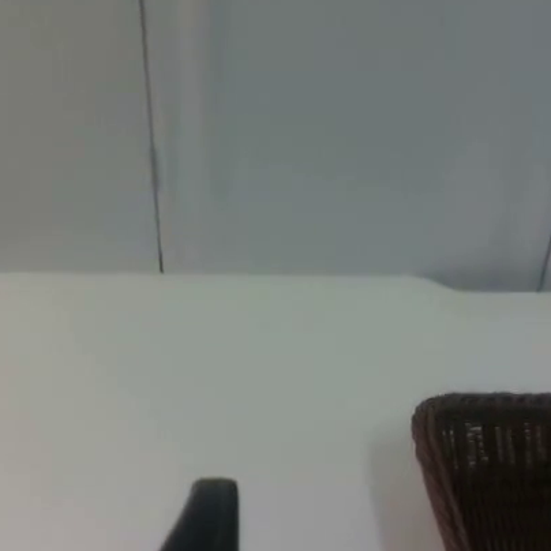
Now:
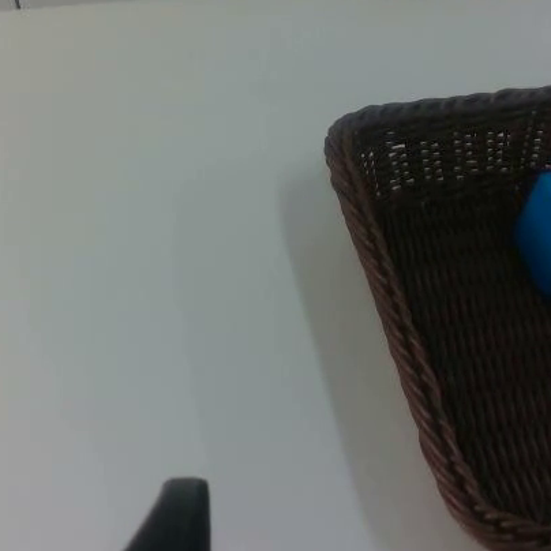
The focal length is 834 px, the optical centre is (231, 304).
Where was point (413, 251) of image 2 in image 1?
[486, 523]
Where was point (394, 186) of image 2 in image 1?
[471, 461]
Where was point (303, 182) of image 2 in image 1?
[390, 447]
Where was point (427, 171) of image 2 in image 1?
[500, 453]
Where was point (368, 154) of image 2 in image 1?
[449, 432]
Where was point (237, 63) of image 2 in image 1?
[339, 337]
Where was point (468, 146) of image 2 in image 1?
[537, 436]
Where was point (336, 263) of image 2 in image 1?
[415, 525]
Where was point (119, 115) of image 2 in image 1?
[236, 371]
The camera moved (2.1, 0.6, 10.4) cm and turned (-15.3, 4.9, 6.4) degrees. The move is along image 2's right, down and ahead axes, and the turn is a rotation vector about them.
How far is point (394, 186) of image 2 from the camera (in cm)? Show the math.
Match in image 1: (471, 461)
Lens distortion: small
Corrected for the turn = (471, 461) rotated by (15.3, -4.9, -6.4) degrees = (396, 213)
Shift in y = 213 - 186 = 27 px
Pixels from centre = 213 - 304 = -91 px
Depth = (focal length × move down - pixels from centre × move ahead) / shift = (834 × 0.6 - (-91) × 10.4) / 27 = (500.4 - (-946.4)) / 27 = 1446.8 / 27 = 53.6 cm
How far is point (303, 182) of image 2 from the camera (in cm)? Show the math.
Match in image 1: (390, 447)
Lens distortion: small
Corrected for the turn = (390, 447) rotated by (15.3, -4.9, -6.4) degrees = (318, 208)
Shift in y = 208 - 182 = 26 px
Pixels from centre = 208 - 304 = -96 px
Depth = (focal length × move down - pixels from centre × move ahead) / shift = (834 × 0.6 - (-96) × 10.4) / 26 = (500.4 - (-998.4)) / 26 = 1498.8 / 26 = 57.6 cm
